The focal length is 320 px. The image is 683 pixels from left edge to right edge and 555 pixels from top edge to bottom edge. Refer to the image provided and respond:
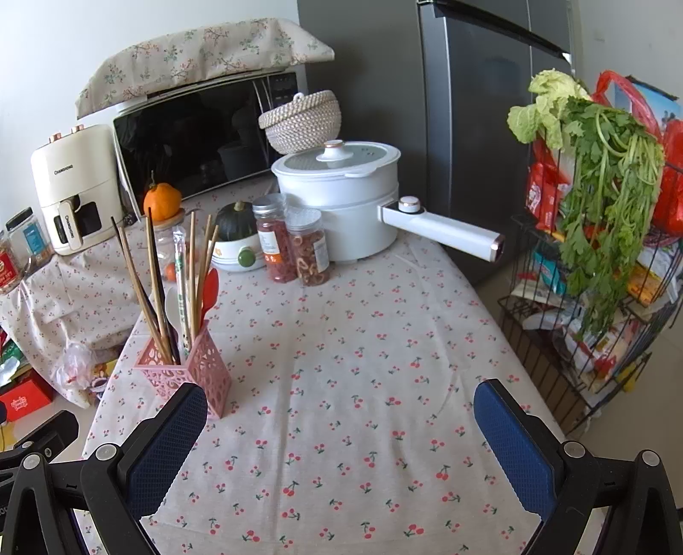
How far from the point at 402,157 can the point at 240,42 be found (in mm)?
484

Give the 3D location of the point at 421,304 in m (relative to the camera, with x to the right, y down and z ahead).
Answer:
(0.118, 0.026, 0.477)

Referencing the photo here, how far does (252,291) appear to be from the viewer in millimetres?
546

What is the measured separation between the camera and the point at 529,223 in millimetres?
462

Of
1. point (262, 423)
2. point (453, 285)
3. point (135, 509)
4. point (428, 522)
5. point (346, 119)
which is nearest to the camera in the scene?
point (135, 509)

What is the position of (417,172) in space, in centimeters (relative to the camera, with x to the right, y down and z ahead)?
(17.9, -28.0, 72.5)

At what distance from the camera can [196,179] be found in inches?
25.87

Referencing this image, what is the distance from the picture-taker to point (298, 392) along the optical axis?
0.371 metres

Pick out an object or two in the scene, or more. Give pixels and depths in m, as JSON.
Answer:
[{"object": "red spoon", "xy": [210, 287], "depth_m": 0.327}]

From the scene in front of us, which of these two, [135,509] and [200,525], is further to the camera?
[200,525]

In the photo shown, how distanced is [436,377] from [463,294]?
6.75 inches

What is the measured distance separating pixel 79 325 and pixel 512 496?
36.74 inches

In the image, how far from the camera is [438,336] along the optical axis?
16.50 inches

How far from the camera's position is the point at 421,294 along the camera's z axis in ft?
1.622

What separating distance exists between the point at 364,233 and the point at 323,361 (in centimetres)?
24.0

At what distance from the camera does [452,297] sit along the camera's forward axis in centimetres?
48.1

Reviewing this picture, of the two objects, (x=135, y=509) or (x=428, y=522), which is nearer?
(x=135, y=509)

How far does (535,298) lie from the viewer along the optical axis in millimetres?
501
